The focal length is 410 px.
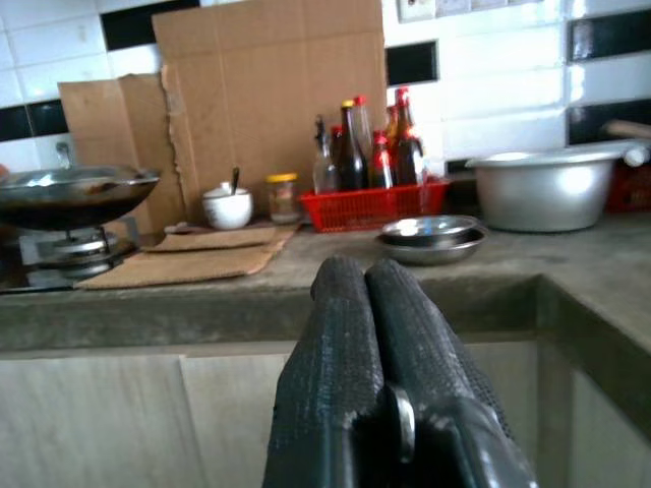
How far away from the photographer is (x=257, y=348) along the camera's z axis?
559 mm

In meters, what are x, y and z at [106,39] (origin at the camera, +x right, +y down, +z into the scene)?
(-0.576, -0.523, 1.085)

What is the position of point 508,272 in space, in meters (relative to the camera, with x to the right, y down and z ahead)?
(0.222, 0.043, 0.498)

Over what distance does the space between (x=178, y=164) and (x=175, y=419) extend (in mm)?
694

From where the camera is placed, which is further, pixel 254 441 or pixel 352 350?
pixel 254 441

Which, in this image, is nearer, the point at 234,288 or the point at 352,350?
the point at 352,350

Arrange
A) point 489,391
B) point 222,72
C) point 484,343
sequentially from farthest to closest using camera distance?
point 222,72, point 484,343, point 489,391

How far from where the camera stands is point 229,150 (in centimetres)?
107.0

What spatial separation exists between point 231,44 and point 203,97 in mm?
146

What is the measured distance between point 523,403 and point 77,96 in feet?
3.917

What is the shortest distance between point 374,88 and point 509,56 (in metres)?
0.314

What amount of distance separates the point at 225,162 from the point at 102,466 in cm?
71.0

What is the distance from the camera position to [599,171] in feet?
2.034

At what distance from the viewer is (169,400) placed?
1.968ft

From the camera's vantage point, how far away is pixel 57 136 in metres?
1.168

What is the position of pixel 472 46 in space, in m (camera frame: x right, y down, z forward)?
(0.342, -0.444, 0.955)

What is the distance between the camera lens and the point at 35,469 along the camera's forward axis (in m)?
0.671

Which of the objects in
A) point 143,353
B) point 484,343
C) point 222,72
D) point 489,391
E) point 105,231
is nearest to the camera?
point 489,391

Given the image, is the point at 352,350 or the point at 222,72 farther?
the point at 222,72

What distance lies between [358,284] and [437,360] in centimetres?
2.5

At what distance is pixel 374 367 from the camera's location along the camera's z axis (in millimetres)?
63

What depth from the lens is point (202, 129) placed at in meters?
1.067

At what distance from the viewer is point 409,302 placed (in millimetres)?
76
